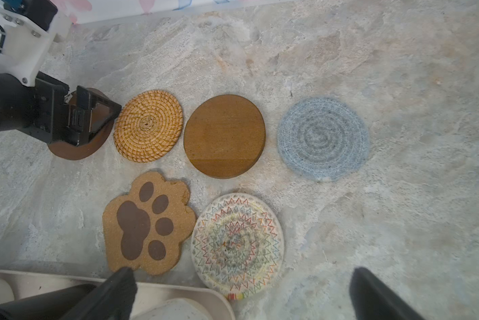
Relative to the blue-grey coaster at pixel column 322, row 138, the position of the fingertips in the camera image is lower.
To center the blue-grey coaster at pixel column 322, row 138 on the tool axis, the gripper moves 10.1 centimetres to the right and 2.5 centimetres down.
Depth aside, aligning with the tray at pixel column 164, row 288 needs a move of 8.6 centimetres to the left and 16.1 centimetres down.
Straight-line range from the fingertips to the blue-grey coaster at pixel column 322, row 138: 21.6 centimetres.
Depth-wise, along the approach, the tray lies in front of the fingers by 10.5 centimetres.
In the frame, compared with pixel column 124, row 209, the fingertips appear lower.
